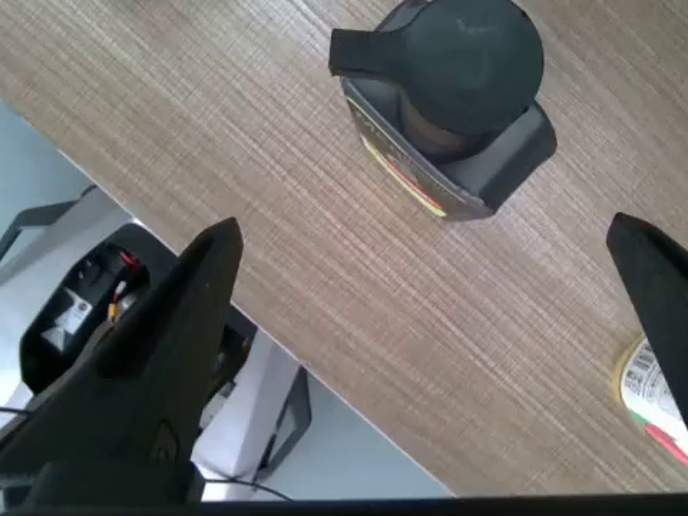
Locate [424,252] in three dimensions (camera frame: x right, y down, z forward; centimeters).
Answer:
(4.2, -0.3, 23.6)

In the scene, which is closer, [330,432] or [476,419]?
[476,419]

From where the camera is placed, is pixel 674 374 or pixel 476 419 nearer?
pixel 674 374

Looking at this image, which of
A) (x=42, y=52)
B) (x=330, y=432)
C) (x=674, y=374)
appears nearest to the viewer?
(x=674, y=374)

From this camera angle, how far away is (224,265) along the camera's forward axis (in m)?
0.11

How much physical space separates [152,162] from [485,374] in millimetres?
202

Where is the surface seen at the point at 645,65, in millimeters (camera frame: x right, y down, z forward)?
(153, -98, 223)

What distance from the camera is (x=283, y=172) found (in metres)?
0.24

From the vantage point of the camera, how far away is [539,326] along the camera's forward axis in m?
0.23

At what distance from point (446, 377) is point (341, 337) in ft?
0.19

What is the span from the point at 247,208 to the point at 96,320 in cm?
75.4

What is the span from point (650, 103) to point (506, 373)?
156 millimetres

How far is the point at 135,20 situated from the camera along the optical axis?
24.5 centimetres

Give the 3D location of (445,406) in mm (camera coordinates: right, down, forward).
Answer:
(53, 77, 240)

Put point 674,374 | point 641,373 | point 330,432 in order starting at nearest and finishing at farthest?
point 674,374 → point 641,373 → point 330,432

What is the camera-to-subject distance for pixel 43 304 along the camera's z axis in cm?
87.5

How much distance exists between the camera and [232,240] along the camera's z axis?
12.1cm

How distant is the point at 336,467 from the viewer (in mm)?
1108

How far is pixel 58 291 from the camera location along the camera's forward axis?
2.842 feet

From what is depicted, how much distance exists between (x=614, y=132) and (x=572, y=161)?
26mm

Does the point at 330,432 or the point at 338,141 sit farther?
the point at 330,432

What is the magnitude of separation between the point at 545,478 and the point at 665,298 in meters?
0.19

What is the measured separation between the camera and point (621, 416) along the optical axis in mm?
232
